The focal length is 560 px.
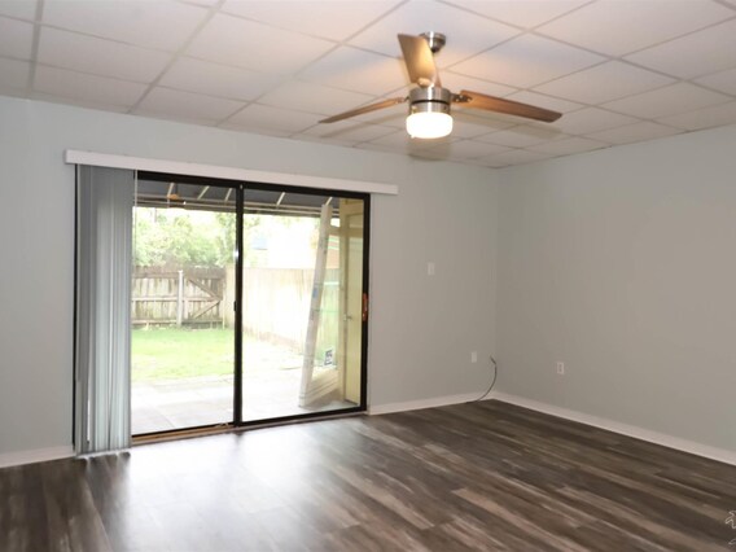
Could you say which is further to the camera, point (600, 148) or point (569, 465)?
point (600, 148)

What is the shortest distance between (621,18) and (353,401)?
12.9 feet

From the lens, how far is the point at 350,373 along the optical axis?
211 inches

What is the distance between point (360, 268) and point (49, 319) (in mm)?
2589

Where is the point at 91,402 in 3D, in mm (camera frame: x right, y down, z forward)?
(-1983, 907, 4052)

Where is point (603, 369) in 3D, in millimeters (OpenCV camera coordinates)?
(2128, 850, 4977)

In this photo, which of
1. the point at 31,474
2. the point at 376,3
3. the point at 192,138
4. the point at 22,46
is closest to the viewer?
the point at 376,3

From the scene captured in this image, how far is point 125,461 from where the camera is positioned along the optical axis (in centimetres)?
393

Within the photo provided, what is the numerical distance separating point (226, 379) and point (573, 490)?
2.91 meters

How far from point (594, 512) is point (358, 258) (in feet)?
9.84

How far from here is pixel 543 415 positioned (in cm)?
536

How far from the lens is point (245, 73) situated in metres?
3.30

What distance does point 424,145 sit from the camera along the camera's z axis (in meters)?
5.04

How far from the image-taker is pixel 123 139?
4198mm

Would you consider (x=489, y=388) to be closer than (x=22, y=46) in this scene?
No

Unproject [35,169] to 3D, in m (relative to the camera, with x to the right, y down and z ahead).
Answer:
(-2.30, -0.74, 3.92)

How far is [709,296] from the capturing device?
4.21 metres

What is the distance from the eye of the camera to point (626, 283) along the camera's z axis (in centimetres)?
481

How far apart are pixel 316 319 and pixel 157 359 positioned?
4.68ft

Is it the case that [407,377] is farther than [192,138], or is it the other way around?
[407,377]

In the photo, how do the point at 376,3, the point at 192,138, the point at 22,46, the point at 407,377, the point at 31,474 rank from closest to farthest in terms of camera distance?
the point at 376,3, the point at 22,46, the point at 31,474, the point at 192,138, the point at 407,377

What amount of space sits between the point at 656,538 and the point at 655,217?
2.68 m

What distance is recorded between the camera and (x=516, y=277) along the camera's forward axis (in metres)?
5.89
